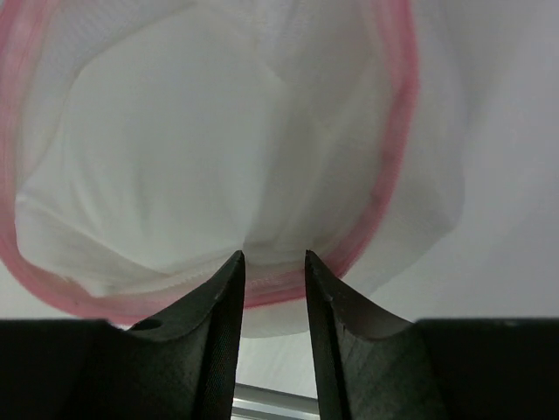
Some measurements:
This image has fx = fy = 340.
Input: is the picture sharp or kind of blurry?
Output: kind of blurry and dim
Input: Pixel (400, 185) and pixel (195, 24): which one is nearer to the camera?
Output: Pixel (195, 24).
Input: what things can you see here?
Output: a sheer white mesh item with pink edging, a pale surface, a metallic strip and black gripper fingers
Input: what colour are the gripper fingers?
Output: the gripper fingers are black.
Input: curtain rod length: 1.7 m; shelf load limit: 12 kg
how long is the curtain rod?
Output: 1.7 m
